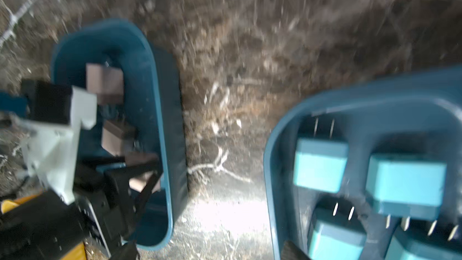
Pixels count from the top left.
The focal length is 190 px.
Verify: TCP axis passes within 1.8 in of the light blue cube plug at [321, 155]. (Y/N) N.
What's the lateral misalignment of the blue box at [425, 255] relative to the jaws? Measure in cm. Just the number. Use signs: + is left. -18.5
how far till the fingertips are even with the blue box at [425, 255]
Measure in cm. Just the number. 4.0
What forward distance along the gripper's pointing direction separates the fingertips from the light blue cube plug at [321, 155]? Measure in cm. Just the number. 8.6
